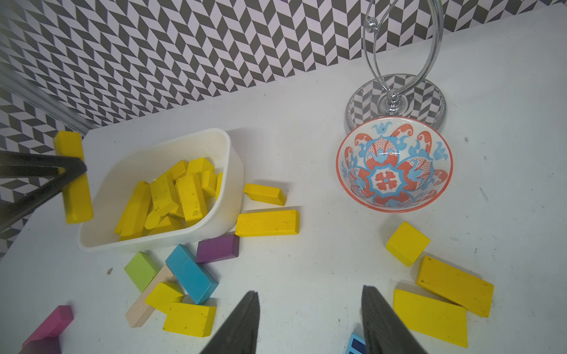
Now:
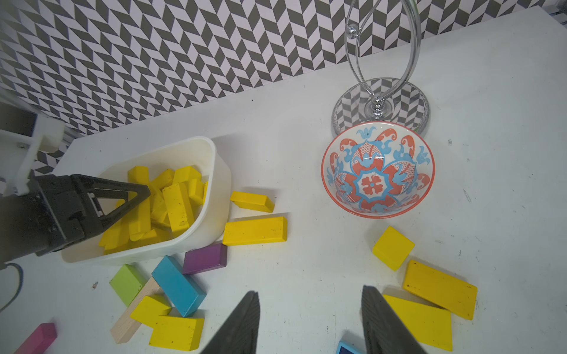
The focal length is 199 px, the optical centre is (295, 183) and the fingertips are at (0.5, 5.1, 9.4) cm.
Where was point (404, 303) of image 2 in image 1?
[417, 298]
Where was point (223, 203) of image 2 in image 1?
[236, 195]
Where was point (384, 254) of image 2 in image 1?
[398, 249]
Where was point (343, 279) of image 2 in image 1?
[355, 273]
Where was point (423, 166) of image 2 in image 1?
[440, 162]
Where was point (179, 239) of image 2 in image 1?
[192, 229]
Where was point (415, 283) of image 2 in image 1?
[429, 279]
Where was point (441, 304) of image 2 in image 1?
[456, 300]
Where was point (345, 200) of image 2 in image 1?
[359, 195]
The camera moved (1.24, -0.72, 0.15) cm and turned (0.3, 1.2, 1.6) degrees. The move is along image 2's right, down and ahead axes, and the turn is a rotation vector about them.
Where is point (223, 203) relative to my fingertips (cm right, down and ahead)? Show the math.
Match in image 1: (236, 195)
Lens distortion: small
Without the rotation = (236, 195) rotated by (-0.3, -1.2, -1.6) degrees = (232, 198)
Shift in x = 232 − 223 = 9 px, too small to triangulate
Estimated depth ≈ 29.6 cm
Right of the camera ≈ -10.7 cm
Down from the camera ≈ 2.8 cm
Offset = (right, down, depth) − fingertips = (-10.7, 2.8, 29.6) − (0.5, 5.1, 9.4) = (-11.2, -2.3, 20.2) cm
If I closed now, would that point be between the fingertips? no
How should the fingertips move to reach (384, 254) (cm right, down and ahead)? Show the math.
Match in image 1: (398, 249)
Lens distortion: small
Without the rotation = (398, 249) rotated by (-0.3, -1.2, -1.6) degrees = (395, 247)
Shift in x = 395 − 384 = 11 px
Pixels from centre = 395 − 295 = 100 px
Depth = (focal length × move right − pixels from centre × move ahead) ÷ shift = (199 × 1.24 − 100 × 0.15) ÷ 11 = (246.76 − 15) ÷ 11 = 231.76 ÷ 11 = 21.1 cm
Right of the camera ≈ 9.4 cm
Down from the camera ≈ 7.0 cm
Offset = (right, down, depth) − fingertips = (9.4, 7.0, 21.1) − (0.5, 5.1, 9.4) = (8.9, 1.9, 11.7) cm
If I closed now, would that point be between the fingertips? no
